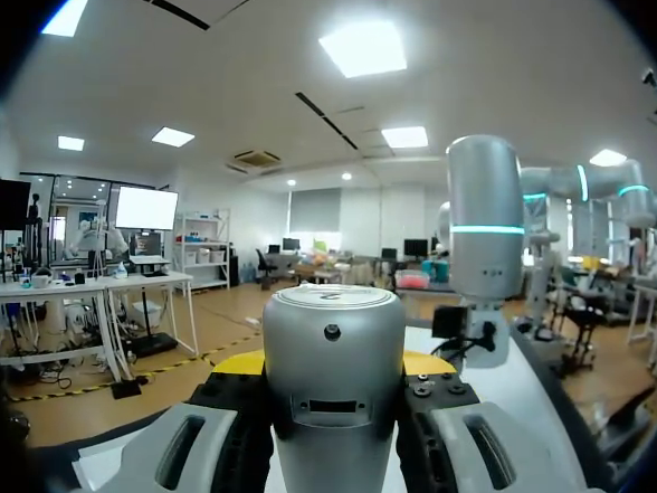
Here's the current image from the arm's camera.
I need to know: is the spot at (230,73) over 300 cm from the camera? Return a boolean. false
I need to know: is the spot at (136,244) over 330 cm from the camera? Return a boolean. false
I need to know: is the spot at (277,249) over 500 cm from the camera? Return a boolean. true
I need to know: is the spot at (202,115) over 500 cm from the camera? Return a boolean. false
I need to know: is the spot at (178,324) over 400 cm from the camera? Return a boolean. false
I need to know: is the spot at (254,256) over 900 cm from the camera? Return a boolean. false
